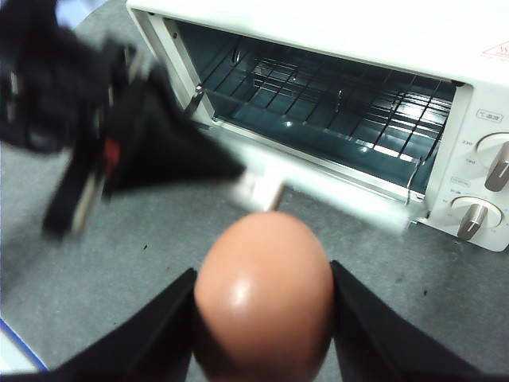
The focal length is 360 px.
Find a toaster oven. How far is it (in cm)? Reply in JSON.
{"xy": [352, 121], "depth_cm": 42.5}
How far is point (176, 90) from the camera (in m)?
0.396
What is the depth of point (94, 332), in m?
0.379
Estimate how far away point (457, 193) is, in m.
0.280
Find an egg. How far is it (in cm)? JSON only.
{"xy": [264, 288], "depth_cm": 8.7}
